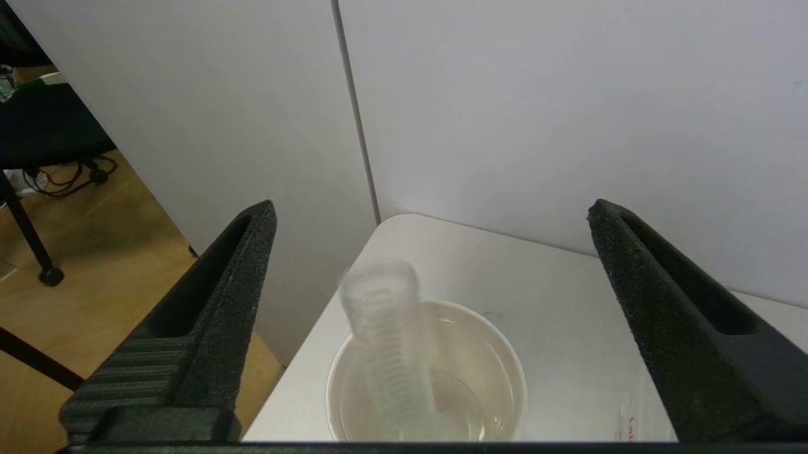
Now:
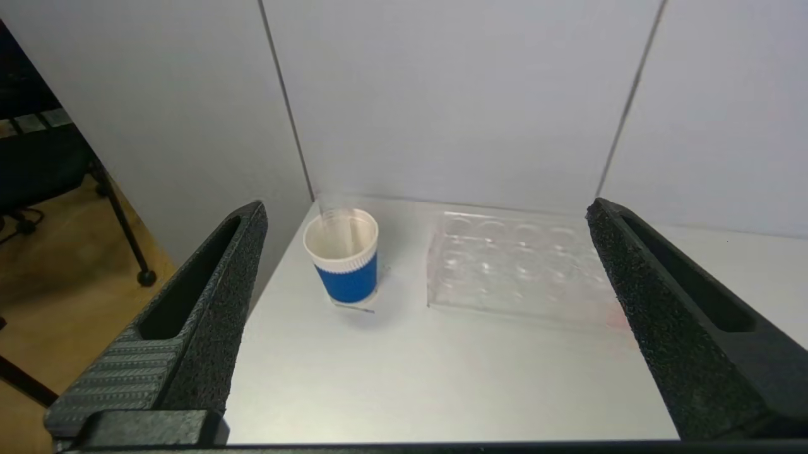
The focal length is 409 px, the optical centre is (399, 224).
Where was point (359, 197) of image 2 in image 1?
[449, 222]
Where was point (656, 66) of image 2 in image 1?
out of view
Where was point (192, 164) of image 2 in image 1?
[203, 136]
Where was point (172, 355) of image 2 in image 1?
on the gripper
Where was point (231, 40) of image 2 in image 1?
out of view
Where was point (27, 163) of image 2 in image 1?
[84, 114]
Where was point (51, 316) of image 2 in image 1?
[105, 275]
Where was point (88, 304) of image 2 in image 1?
[140, 268]
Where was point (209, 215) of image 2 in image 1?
[233, 206]
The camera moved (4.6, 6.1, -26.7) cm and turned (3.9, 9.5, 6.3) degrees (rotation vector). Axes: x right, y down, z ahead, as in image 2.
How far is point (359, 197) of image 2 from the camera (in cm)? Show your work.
Same point in image 1: (449, 222)
Lens distortion: small
Corrected for the turn = (449, 222) rotated by (-3.9, -9.5, -6.3) degrees = (382, 248)
Shift in y = 248 - 197 = 51 px
Pixels from centre = 248 - 224 = 24 px
Depth = (focal length * move down - pixels from centre * move ahead) / shift = (409 * 6.1 - 24 * (-26.7)) / 51 = (2494.9 - (-640.8)) / 51 = 3135.7 / 51 = 61.5 cm
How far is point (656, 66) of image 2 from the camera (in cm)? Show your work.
Same point in image 1: out of view, so can't triangulate
Depth by eye: about 39.6 cm
